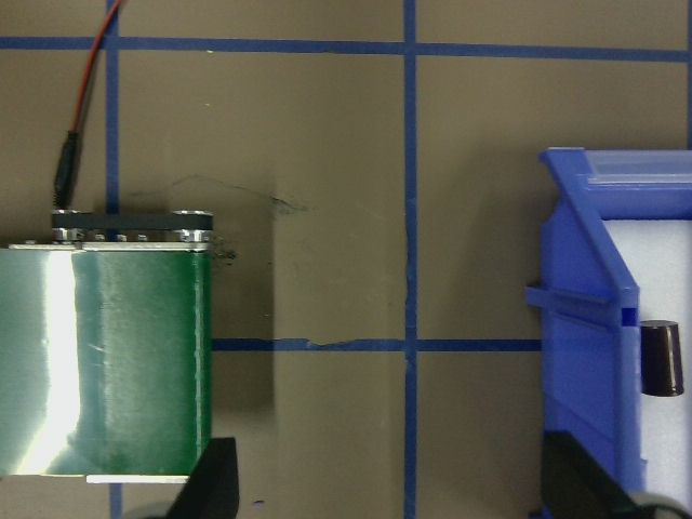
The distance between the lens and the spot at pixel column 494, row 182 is 41cm.
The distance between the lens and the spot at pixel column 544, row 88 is 41cm.
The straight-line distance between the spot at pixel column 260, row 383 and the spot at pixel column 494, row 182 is 25cm.
